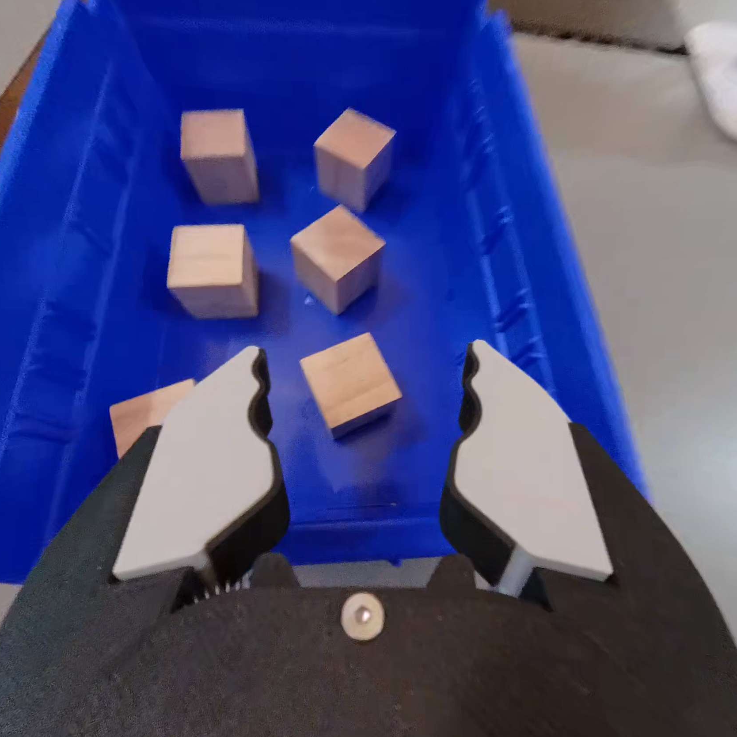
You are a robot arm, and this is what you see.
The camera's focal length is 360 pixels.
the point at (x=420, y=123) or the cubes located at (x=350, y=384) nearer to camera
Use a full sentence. In the depth comparison of the point at (x=420, y=123) and the cubes located at (x=350, y=384), the closer one is the cubes located at (x=350, y=384).
